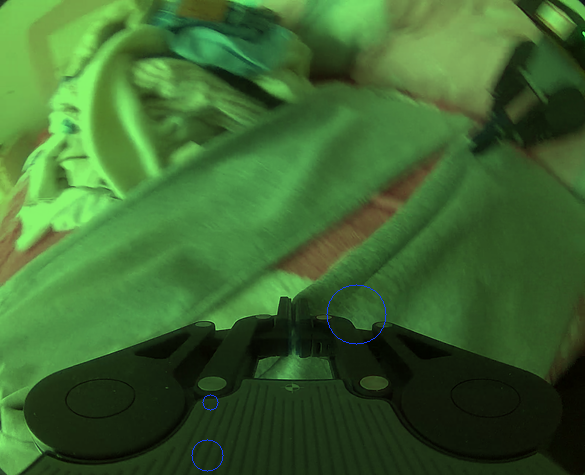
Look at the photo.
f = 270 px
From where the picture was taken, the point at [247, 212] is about 26.0 cm away.
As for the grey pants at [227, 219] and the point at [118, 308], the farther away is the grey pants at [227, 219].
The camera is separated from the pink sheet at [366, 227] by 23.6 cm.
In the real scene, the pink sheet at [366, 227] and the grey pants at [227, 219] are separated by 12.9 cm, point to point.
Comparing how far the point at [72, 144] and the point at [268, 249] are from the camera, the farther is the point at [72, 144].
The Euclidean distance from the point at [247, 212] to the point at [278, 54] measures 22.4 cm.
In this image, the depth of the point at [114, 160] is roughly 26.0 cm.
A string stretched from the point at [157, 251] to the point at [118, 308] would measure 6.7 cm.
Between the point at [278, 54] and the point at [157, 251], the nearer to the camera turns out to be the point at [157, 251].
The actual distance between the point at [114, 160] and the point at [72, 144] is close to 13.2 cm.
